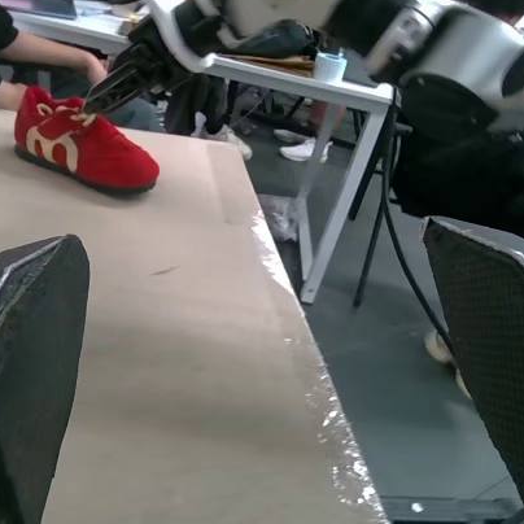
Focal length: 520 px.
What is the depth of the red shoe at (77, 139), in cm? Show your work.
Physical size ≈ 14.7 cm
Opposite edges: (16, 114), (159, 173)
Apparent size = sqrt((159 - 16)^2 + (173 - 114)^2) = 155 px
Depth = focal length * physical size / apparent size = 520 * 14.7 / 155 = 49.3 cm
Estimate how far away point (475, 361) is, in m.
0.08
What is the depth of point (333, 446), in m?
0.28
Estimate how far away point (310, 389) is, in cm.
32.1
